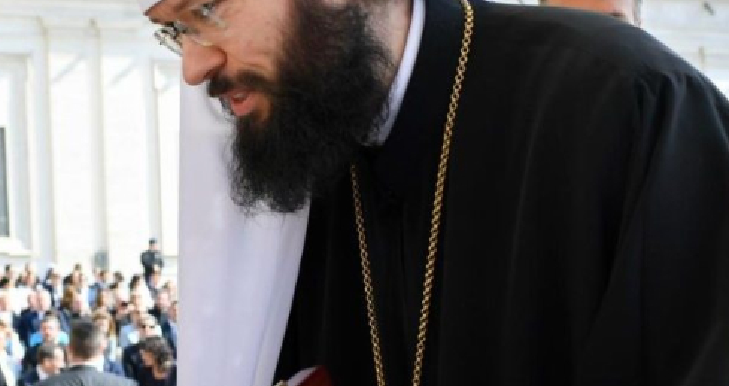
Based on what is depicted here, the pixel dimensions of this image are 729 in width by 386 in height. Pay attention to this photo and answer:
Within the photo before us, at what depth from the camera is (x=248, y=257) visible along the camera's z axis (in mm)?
2240

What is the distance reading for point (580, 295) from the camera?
190cm

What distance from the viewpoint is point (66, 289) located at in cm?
1924

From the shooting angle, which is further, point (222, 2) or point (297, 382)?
point (222, 2)

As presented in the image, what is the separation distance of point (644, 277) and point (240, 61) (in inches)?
23.4

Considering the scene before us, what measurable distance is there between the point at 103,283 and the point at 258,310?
2141 cm

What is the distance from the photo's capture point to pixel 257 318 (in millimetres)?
2193

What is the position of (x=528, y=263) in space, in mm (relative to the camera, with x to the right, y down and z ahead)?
(196, 85, 1940)

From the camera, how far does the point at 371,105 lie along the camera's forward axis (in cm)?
212

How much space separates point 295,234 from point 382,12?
0.33 m

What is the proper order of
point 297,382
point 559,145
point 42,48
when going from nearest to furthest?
1. point 297,382
2. point 559,145
3. point 42,48

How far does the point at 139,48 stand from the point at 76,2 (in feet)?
4.64

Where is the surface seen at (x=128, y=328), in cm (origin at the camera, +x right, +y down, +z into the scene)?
(-250, 144, 1661)

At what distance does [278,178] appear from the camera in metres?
2.10

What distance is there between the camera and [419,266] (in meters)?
2.12

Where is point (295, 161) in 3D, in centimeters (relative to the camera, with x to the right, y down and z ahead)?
(-9, -4, 208)

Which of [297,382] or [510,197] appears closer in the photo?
[297,382]

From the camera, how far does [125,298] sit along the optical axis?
762 inches

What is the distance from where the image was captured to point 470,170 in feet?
6.80

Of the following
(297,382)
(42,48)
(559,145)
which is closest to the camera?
(297,382)

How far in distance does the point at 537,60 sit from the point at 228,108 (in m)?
0.41

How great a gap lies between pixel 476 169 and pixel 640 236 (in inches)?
11.1
